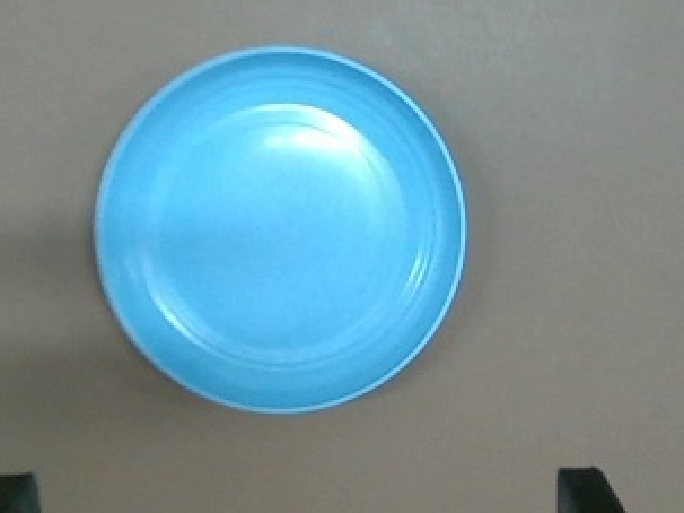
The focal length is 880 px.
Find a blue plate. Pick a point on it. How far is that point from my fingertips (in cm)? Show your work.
Where the fingertips would meet: at (302, 482), depth ≈ 16.4 cm
Blue plate: at (281, 229), depth ≈ 49.3 cm
Forward = object depth − fingertip depth = 49.3 − 16.4 = 32.9 cm
Right of the fingertips ≈ -3.3 cm
Down from the fingertips ≈ -2.3 cm
Total distance = √(forward² + right² + down²) = √(32.9² + (-3.3)² + (-2.3)²) = 33.1 cm
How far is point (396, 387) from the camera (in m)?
0.51
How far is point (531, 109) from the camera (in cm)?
50.5
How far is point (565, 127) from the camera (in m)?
0.51
